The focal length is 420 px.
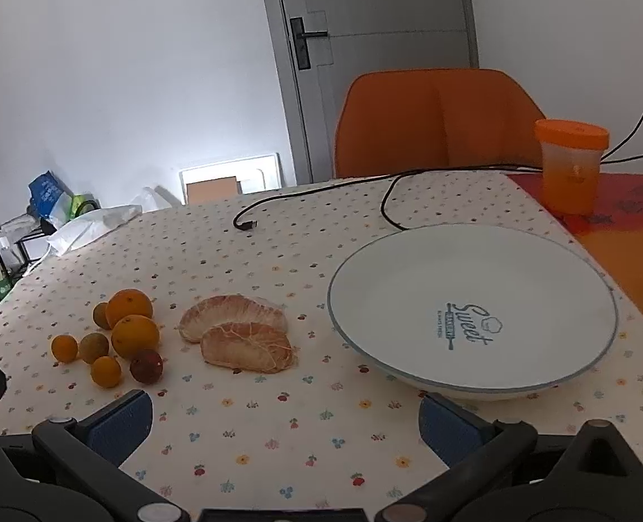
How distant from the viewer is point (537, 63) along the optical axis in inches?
46.35

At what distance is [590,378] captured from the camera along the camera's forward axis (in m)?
0.230

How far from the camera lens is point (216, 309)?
1.092 feet

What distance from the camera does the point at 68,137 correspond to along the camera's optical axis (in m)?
1.742

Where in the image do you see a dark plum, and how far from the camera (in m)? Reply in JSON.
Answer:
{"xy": [145, 366], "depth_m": 0.276}

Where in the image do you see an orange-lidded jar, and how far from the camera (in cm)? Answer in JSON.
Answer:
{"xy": [571, 165], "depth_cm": 43.6}

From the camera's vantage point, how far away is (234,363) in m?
0.287

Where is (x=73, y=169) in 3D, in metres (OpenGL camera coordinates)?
(-1.238, 0.490, -1.818)

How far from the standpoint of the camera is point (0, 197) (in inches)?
72.08

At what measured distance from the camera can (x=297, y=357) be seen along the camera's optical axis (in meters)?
0.293

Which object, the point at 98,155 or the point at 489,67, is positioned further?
the point at 98,155

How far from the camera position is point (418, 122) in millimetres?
828

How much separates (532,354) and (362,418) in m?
0.123

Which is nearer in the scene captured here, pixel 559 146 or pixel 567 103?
pixel 559 146

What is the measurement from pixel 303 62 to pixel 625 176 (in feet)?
4.645

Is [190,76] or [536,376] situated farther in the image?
[190,76]

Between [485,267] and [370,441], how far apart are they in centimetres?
19.3

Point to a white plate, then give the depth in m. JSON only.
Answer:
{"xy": [394, 283], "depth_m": 0.336}

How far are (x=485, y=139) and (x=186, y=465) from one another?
0.833 meters

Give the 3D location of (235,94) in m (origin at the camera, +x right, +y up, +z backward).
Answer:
(-0.364, 0.746, -1.724)
